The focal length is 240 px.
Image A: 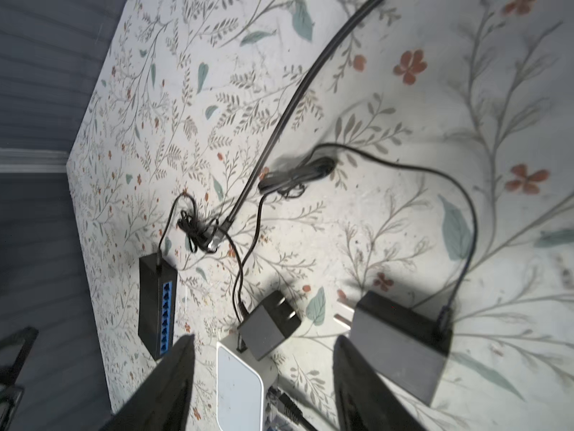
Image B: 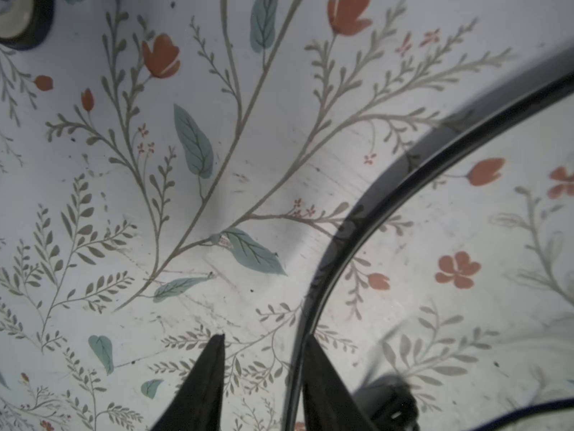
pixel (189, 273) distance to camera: 12.6 cm
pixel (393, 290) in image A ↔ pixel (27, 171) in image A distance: 99.6 cm
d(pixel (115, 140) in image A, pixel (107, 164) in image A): 6.7 cm
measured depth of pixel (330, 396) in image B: 6.8 cm
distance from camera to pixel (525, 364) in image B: 12.2 cm
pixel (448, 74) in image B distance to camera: 8.9 cm
